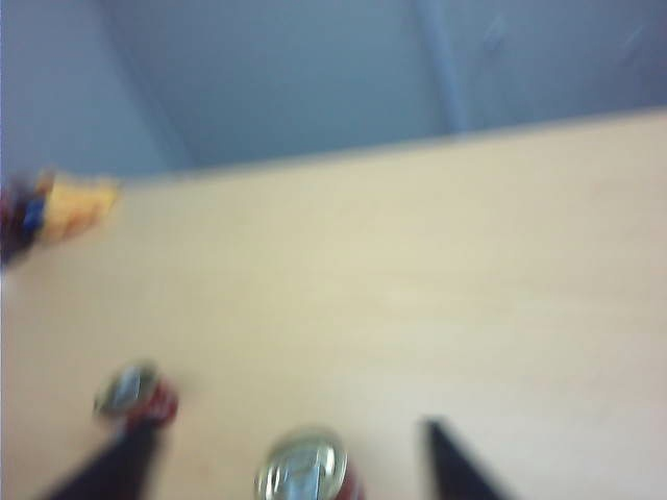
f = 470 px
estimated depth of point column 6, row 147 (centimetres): 152.0
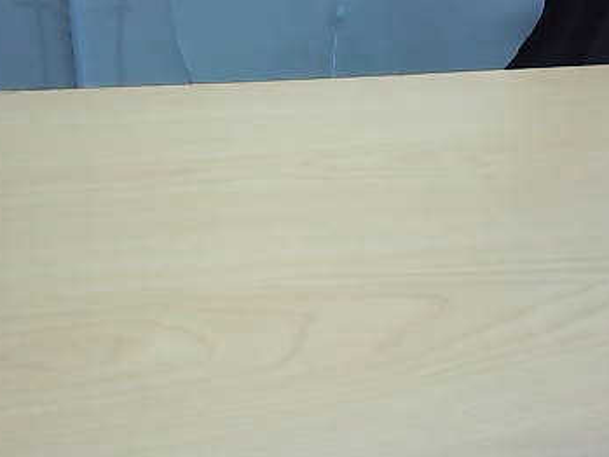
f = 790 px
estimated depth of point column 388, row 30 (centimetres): 204.8
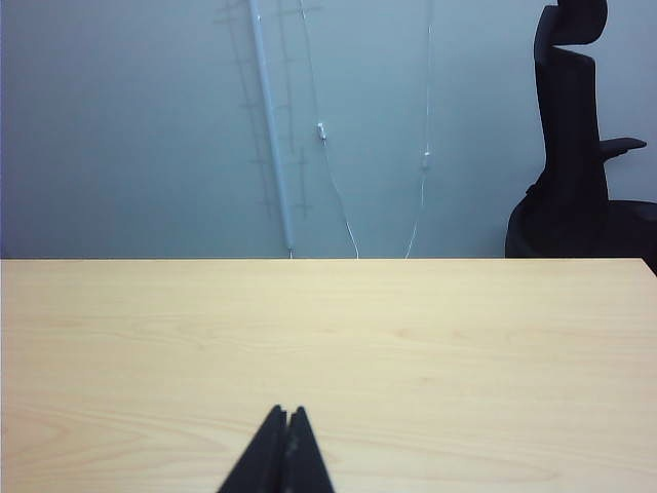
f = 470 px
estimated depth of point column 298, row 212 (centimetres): 213.6
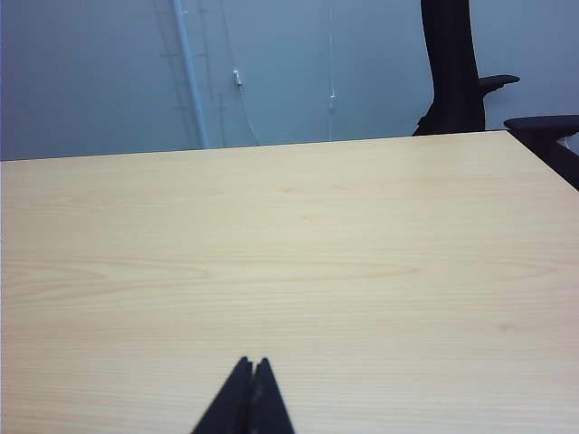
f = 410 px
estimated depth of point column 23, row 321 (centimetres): 36.6
